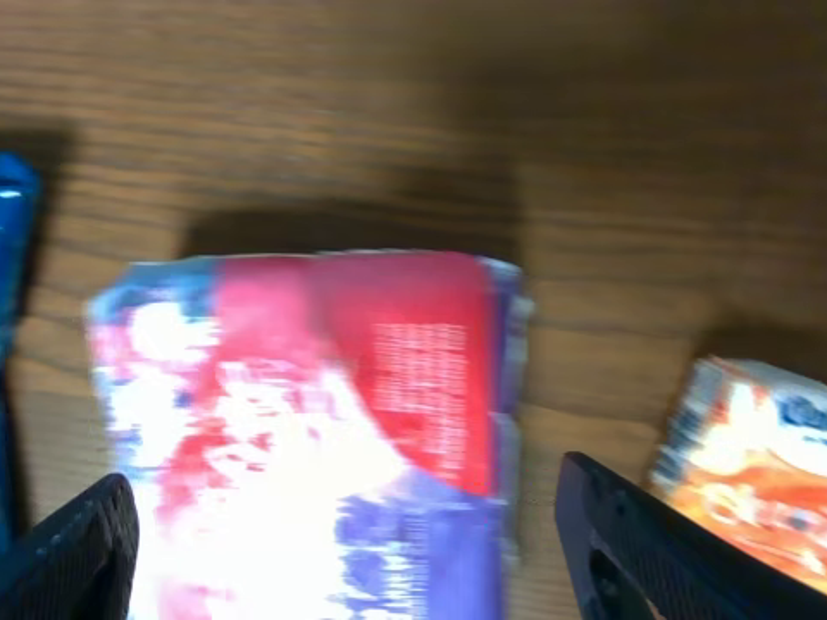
Query: If the gripper were to line up with the orange box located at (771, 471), would it shift left or right? Use a full sentence.
Result: For alignment with the orange box, the direction of travel is right.
Query: Report the depth value at the orange box. (Unit: centimeters) Use a full sentence.
Result: Measured from the camera, the orange box is 15.8 cm away.
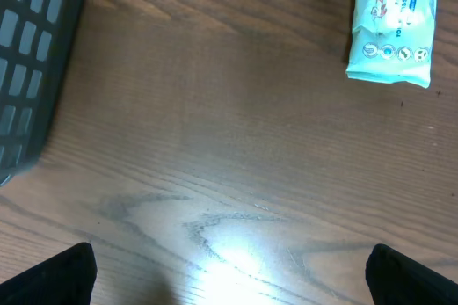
Query: If the gripper were to line up with the packet, would it shift left or right? Use a full sentence.
Result: For alignment with the packet, the direction of travel is right.
Query: Report the depth value at the packet. (Unit: centimeters) Tell me briefly.
Result: Measured from the camera, the packet is 25.7 cm away.
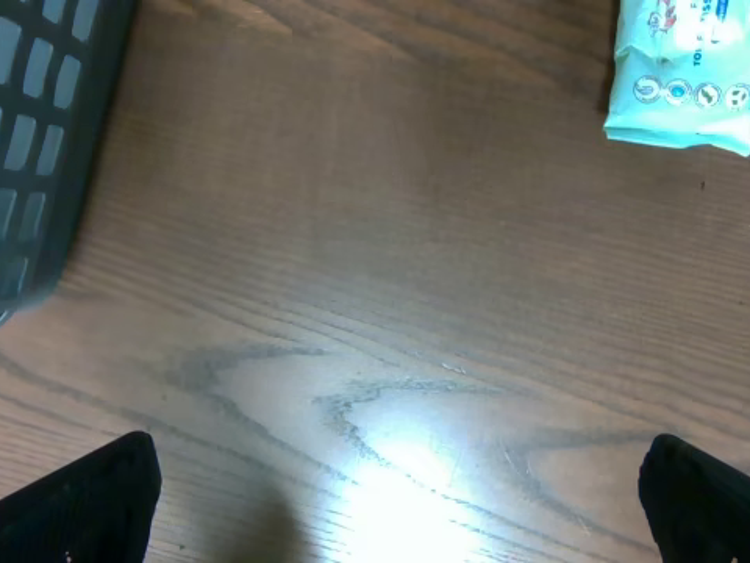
Query: If the gripper were to line up with the packet, would it shift left or right? Use a full sentence.
Result: For alignment with the packet, the direction of travel is right.
Query: Report the depth value at the packet. (Unit: centimeters) Tell me briefly.
Result: Measured from the camera, the packet is 25.6 cm away.
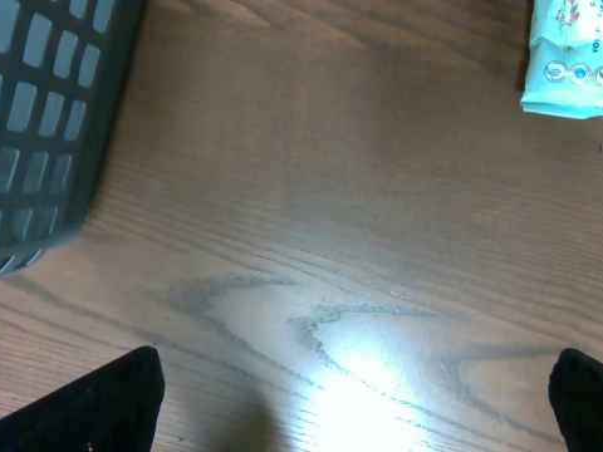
Query: If the gripper were to line up with the packet, would it shift left or right? Use a full sentence.
Result: For alignment with the packet, the direction of travel is right.
Query: Report the depth value at the packet. (Unit: centimeters) Tell me briefly.
Result: Measured from the camera, the packet is 25.7 cm away.
